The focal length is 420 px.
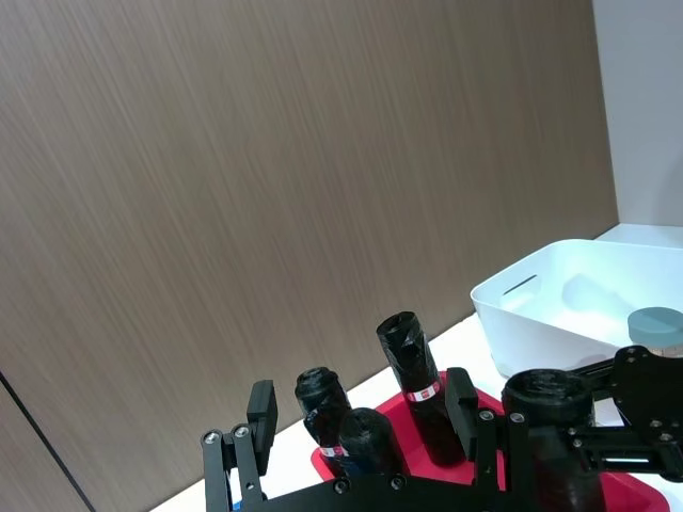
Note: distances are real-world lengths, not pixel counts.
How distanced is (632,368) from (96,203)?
49.9cm

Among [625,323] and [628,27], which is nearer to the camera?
[625,323]

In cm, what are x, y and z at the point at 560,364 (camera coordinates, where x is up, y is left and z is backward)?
(-11.8, -22.5, -43.2)

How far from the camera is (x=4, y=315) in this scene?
1.391 feet

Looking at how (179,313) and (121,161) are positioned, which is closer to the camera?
(121,161)

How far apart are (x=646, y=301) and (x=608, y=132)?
1.392 ft

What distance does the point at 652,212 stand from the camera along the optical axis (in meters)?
0.793

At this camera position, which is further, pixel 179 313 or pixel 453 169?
pixel 453 169

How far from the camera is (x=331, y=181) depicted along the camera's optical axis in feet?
1.854

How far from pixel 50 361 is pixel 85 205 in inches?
6.73

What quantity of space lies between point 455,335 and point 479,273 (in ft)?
0.378

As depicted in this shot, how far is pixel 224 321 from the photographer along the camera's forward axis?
52.3cm

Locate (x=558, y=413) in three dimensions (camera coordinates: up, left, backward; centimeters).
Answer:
(-9.8, -13.0, -25.2)

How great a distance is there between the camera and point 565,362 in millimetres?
425

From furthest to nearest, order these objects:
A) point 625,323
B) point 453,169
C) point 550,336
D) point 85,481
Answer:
1. point 453,169
2. point 625,323
3. point 85,481
4. point 550,336

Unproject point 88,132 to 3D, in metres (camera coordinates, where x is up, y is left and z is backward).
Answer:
(0.124, 0.269, -0.438)

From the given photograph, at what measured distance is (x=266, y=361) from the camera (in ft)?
1.818

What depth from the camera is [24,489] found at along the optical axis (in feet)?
1.468

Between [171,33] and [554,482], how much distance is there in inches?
21.34

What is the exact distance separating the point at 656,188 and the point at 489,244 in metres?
0.358

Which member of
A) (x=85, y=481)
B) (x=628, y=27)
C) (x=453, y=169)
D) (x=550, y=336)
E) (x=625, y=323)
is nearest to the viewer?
(x=550, y=336)

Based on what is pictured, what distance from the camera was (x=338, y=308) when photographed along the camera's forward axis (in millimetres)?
594

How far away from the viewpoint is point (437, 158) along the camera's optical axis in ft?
2.085
